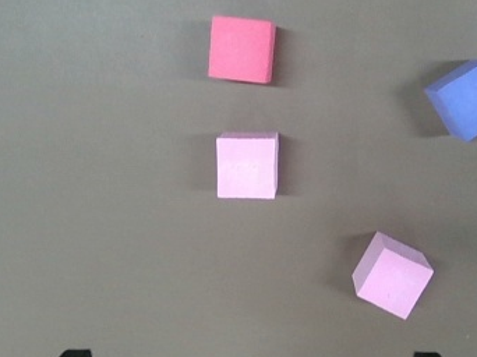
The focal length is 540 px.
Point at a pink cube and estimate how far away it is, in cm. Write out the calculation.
Pixel: (391, 276)
Edge pixels: (359, 259), (422, 290)
Apparent size = sqrt((422 - 359)^2 + (290 - 259)^2) = 70 px
Actual size: about 7.7 cm
Depth = focal length * actual size / apparent size = 540 * 7.7 / 70 = 59.4 cm
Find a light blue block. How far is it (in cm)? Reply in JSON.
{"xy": [472, 99], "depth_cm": 53.4}
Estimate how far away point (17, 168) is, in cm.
63.0
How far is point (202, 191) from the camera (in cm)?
62.7
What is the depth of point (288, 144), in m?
0.612
